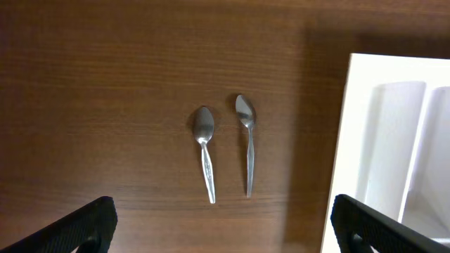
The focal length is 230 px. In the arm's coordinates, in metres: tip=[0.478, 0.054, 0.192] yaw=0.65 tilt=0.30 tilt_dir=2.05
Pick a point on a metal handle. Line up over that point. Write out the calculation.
Metal handle: at (207, 164)
Spot straight below the gripper: (216, 128)
Offset right in the image ≈ -0.013 m
Offset up in the image ≈ -0.048 m
Image right, in the arm's axes = (cos(yaw), sin(yaw)) = (cos(0.65), sin(0.65)) = (0.796, 0.605)
Image up, in the arm's axes = (-sin(yaw), cos(yaw)) = (-0.605, 0.796)
Move = offset right · image right + offset up · image up = -0.013 · (0.796, 0.605) + (-0.048) · (-0.605, 0.796) = (0.019, -0.046) m
Goal = tip + move = (0.478, 0.054) + (0.019, -0.046) = (0.497, 0.008) m
Length of the move = √(0.019² + (-0.046)²) = 0.050 m
Lined up to begin with (within 0.02 m)? 0.050 ≥ 0.02, so no
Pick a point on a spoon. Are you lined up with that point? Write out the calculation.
Spoon: at (204, 125)
Spot straight below the gripper: (216, 128)
Offset right in the image ≈ -0.016 m
Offset up in the image ≈ 0.004 m
Image right, in the arm's axes = (cos(yaw), sin(yaw)) = (cos(0.65), sin(0.65)) = (0.796, 0.605)
Image up, in the arm's axes = (-sin(yaw), cos(yaw)) = (-0.605, 0.796)
Move = offset right · image right + offset up · image up = -0.016 · (0.796, 0.605) + 0.004 · (-0.605, 0.796) = (-0.015, -0.006) m
Goal = tip + move = (0.478, 0.054) + (-0.015, -0.006) = (0.463, 0.048) m
Length of the move = √((-0.015)² + (-0.006)²) = 0.016 m
Lined up (within 0.02 m)? 0.016 < 0.02, so yes
